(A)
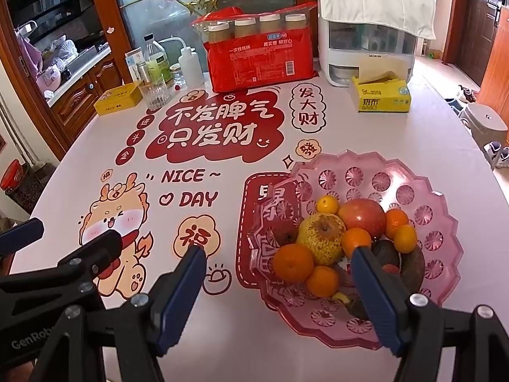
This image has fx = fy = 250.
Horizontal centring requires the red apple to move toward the left.
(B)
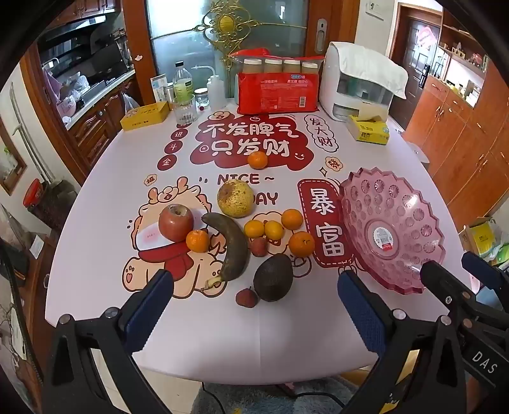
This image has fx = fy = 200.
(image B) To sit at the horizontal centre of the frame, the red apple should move right.
